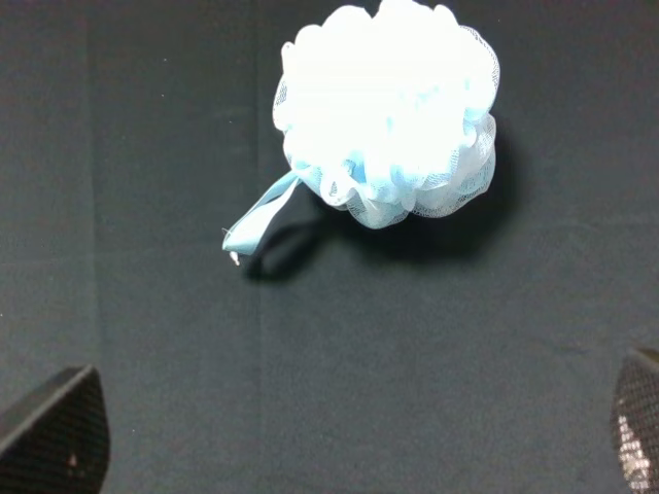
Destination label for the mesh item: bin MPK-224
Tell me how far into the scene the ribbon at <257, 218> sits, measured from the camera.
37.1 cm.
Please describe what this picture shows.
A pale blue and white mesh bath pouf with a ribbon loop rests on a dark cloth, with parts of a gripper visible at the lower left and right edges.
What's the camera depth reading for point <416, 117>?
33.4 cm.
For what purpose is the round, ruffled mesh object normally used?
Washing the body
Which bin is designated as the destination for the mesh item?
Bin MPK-224
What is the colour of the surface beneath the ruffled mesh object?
The surface is dark grey, close to black.
